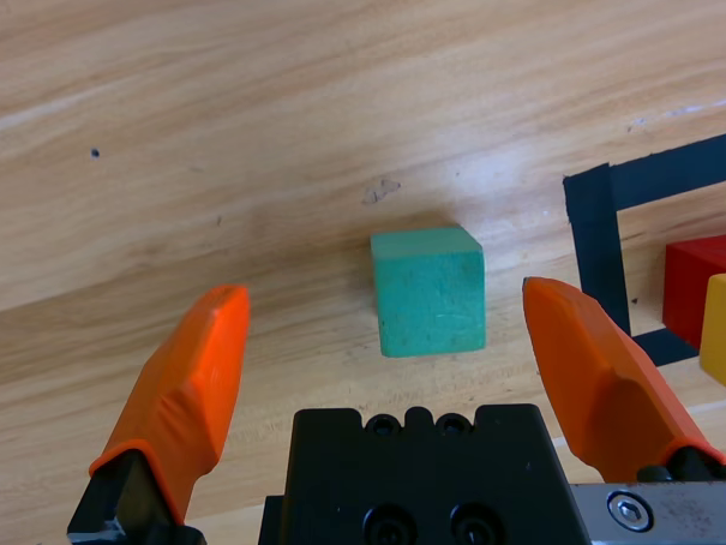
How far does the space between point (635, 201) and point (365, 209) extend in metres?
0.117

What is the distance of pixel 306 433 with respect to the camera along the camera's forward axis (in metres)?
0.075

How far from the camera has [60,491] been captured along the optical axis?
0.250m

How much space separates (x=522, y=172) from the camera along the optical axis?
20.0cm

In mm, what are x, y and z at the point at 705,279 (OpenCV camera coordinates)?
(136, 3, 187)

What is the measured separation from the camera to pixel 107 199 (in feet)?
0.667

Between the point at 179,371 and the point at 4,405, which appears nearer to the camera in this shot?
the point at 179,371

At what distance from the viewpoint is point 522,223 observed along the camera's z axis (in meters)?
0.207

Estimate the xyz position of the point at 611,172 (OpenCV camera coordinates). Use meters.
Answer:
(0.105, -0.043, 0.200)

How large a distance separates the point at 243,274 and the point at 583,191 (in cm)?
15.4

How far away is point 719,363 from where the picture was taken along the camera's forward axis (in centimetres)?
17.7

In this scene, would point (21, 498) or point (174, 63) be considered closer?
point (174, 63)

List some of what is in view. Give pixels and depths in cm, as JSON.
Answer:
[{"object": "green cube", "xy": [430, 288], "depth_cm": 17.3}]

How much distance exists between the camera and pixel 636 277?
8.45 inches

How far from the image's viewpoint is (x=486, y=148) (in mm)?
197

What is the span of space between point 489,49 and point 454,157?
4.3 cm

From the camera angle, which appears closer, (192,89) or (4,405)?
(192,89)

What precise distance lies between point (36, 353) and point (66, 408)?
0.032m
